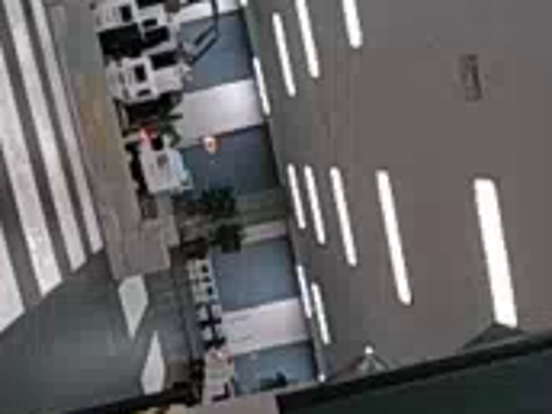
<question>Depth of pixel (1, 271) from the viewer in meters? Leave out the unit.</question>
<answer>3.31</answer>
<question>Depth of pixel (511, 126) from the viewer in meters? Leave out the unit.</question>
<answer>3.78</answer>
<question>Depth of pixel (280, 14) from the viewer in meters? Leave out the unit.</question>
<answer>10.18</answer>
